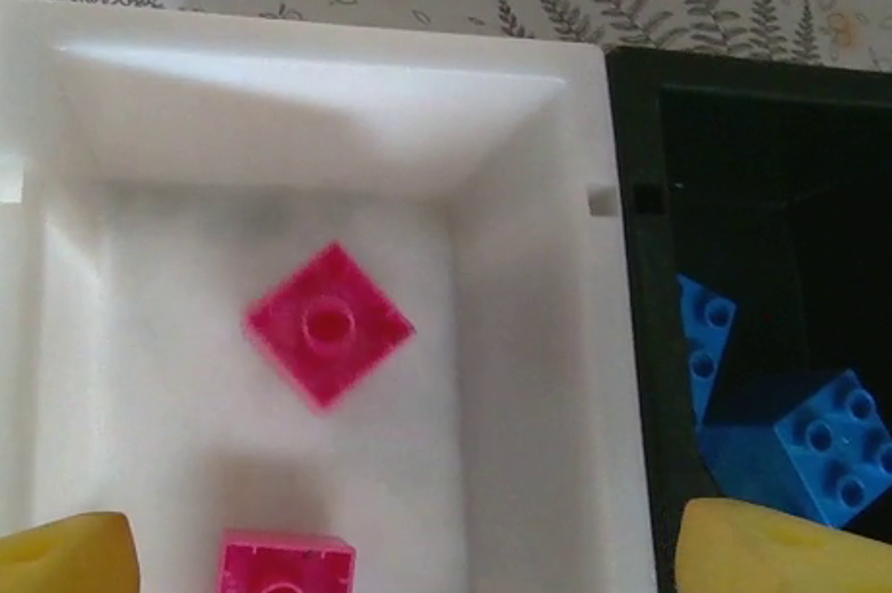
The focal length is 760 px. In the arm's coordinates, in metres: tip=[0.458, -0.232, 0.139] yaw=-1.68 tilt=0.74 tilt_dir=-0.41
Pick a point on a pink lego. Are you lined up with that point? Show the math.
Pink lego: pixel (284, 586)
Spot straight below the gripper: (292, 499)
Gap right in the image ≈ -0.004 m
Gap up in the image ≈ -0.019 m
Image right, in the arm's axes = (cos(yaw), sin(yaw)) = (cos(-1.68), sin(-1.68)) = (-0.109, -0.994)
Image up, in the arm's axes = (-sin(yaw), cos(yaw)) = (0.994, -0.109)
Move = gap right × image right + gap up × image up = -0.004 × (-0.109, -0.994) + (-0.019) × (0.994, -0.109) = (-0.018, 0.006) m
New position = tip + move = (0.458, -0.232) + (-0.018, 0.006) = (0.440, -0.226) m
Distance to move = √((-0.018)² + 0.006²) = 0.019 m
Lined up (within 0.02 m)? 0.019 < 0.02, so yes
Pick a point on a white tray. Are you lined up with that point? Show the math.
White tray: pixel (173, 156)
Spot straight below the gripper: (292, 499)
Gap right in the image ≈ -0.034 m
Gap up in the image ≈ 0.082 m
Image right, in the arm's axes = (cos(yaw), sin(yaw)) = (cos(-1.68), sin(-1.68)) = (-0.109, -0.994)
Image up, in the arm's axes = (-sin(yaw), cos(yaw)) = (0.994, -0.109)
Move = gap right × image right + gap up × image up = -0.034 × (-0.109, -0.994) + 0.082 × (0.994, -0.109) = (0.085, 0.025) m
New position = tip + move = (0.458, -0.232) + (0.085, 0.025) = (0.543, -0.207) m
Distance to move = √(0.085² + 0.025²) = 0.089 m
Lined up (within 0.02 m)? 0.089 ≥ 0.02, so no
